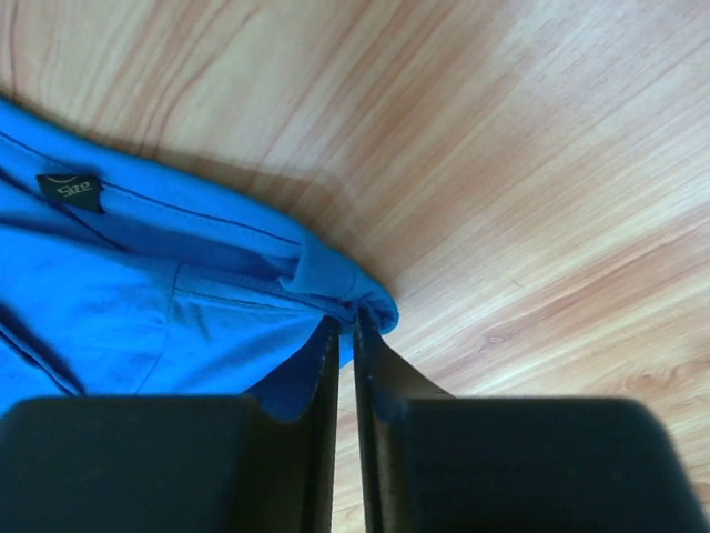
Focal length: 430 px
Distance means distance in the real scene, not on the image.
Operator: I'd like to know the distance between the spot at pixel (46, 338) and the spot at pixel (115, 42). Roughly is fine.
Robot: 5 inches.
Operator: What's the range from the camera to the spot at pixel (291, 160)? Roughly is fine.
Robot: 4 inches.
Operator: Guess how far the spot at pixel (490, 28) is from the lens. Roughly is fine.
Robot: 3 inches.
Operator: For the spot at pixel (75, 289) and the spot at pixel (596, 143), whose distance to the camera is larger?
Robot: The spot at pixel (75, 289).
